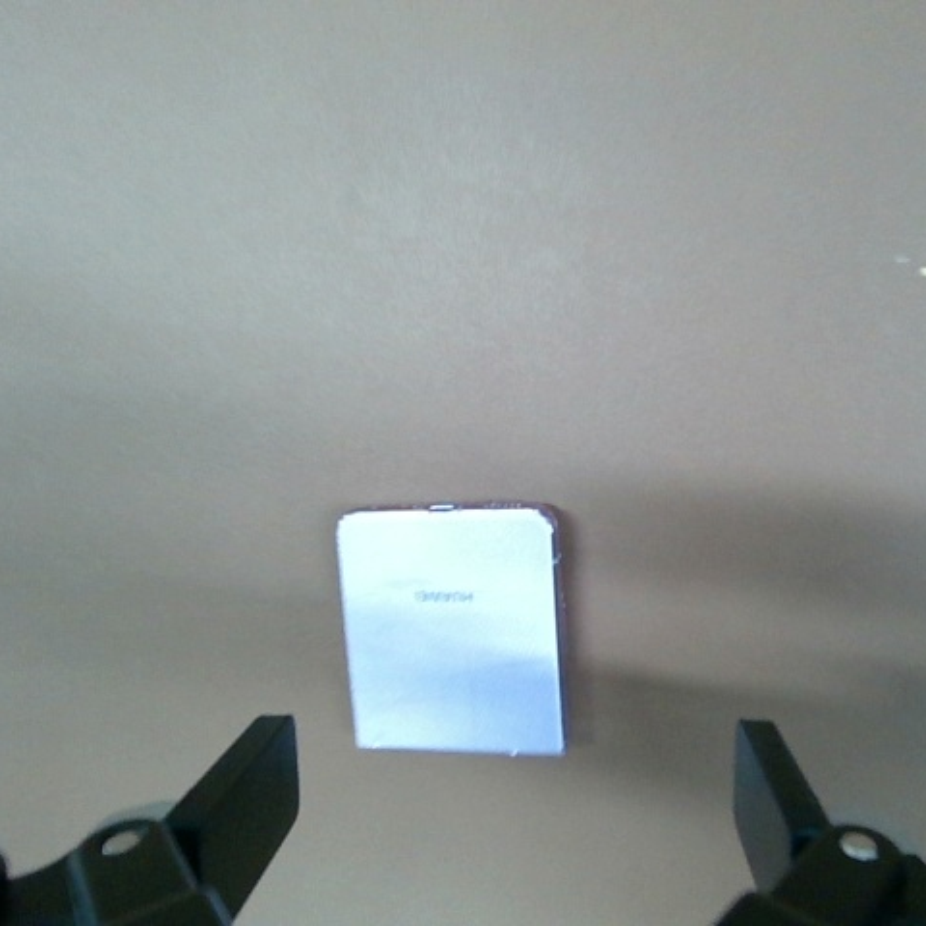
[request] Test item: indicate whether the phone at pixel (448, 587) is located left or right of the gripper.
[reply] left
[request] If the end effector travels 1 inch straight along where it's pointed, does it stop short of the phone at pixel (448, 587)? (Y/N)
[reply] Y
